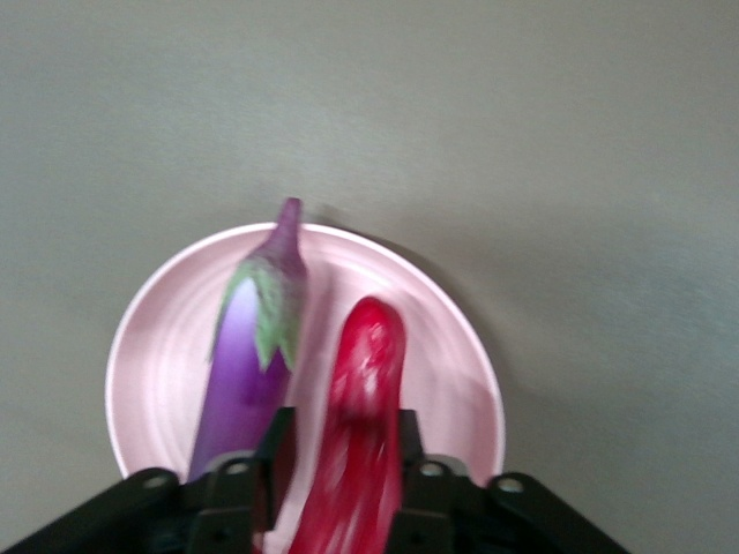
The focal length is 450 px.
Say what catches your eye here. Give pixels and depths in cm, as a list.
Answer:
- purple eggplant [244, 359]: 18.3 cm
- red chili pepper [363, 426]: 16.3 cm
- pale pink plate [173, 335]: 23.7 cm

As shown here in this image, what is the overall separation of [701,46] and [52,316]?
14.15 inches

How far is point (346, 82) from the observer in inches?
8.53

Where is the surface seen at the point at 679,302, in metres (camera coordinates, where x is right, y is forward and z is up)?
(0.145, 0.210, -0.010)

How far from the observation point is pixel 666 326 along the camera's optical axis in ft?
0.70

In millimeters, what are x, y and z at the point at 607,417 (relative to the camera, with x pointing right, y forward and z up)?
(118, 223, -68)

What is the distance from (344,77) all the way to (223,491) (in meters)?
0.19

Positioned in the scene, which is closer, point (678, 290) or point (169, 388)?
point (678, 290)

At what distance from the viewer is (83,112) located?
0.781 ft

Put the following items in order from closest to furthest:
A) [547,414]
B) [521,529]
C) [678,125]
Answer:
[521,529] < [678,125] < [547,414]

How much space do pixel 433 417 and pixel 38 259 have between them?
239mm

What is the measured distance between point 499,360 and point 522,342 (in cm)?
1.5

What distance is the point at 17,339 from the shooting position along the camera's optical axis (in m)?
0.27

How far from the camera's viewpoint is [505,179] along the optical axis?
21.3 centimetres

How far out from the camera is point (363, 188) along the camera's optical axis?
22.3 cm

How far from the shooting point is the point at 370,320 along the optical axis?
179 mm

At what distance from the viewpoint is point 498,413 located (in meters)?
0.20

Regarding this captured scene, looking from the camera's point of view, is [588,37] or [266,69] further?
[266,69]
